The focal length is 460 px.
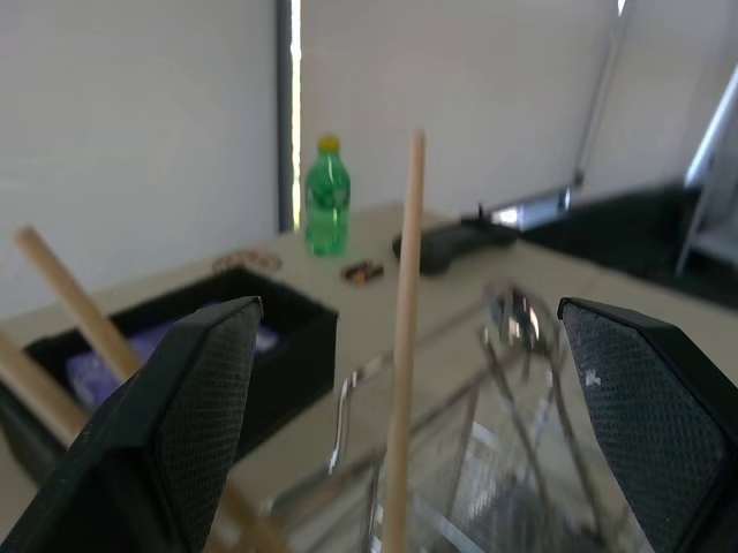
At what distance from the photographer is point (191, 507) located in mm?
67

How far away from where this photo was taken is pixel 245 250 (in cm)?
65.4

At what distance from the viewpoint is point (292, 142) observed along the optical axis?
0.956 metres

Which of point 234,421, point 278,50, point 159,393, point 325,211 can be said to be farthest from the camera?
point 278,50

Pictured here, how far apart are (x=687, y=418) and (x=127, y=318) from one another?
0.390 metres

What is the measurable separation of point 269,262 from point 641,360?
593 millimetres

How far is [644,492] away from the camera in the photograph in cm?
7.3

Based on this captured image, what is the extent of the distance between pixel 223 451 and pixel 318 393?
1.041 ft

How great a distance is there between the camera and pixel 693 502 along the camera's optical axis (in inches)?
2.47

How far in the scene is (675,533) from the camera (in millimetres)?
66

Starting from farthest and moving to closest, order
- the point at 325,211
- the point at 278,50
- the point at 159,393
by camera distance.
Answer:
1. the point at 278,50
2. the point at 325,211
3. the point at 159,393

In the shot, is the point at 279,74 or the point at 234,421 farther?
the point at 279,74

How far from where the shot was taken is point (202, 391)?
0.070 m

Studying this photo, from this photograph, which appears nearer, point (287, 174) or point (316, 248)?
point (316, 248)

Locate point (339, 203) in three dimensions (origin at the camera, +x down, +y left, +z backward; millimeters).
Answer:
(-105, 42, -652)

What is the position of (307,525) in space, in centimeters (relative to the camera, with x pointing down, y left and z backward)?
(15.6, 3.9, -28.5)

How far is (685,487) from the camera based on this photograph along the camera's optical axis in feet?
0.210

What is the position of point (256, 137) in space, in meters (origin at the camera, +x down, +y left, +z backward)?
(-0.275, 0.221, -0.900)

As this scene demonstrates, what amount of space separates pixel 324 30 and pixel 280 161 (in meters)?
0.273

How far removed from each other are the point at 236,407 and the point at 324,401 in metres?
0.314

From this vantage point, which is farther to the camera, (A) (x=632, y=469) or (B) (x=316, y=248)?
(B) (x=316, y=248)

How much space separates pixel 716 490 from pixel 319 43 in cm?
99.6

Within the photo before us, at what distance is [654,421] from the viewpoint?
0.232 ft
